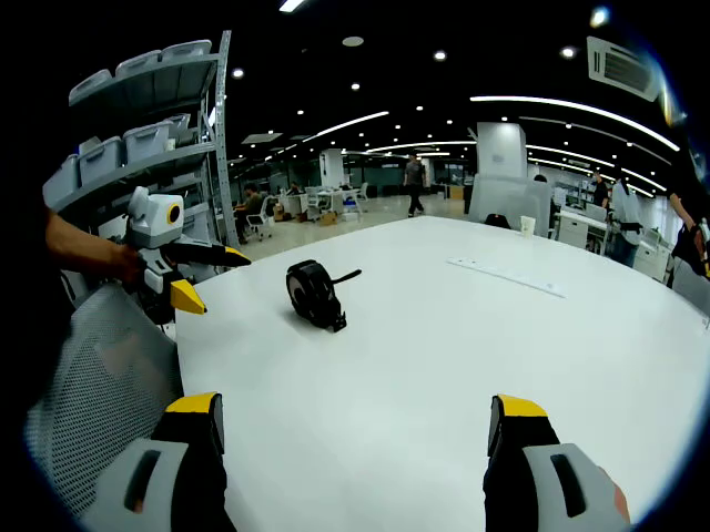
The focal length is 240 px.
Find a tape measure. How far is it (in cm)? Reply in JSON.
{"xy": [313, 292], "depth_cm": 31.6}
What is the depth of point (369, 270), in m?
0.515
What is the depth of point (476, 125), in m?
3.925
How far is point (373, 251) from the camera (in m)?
0.643
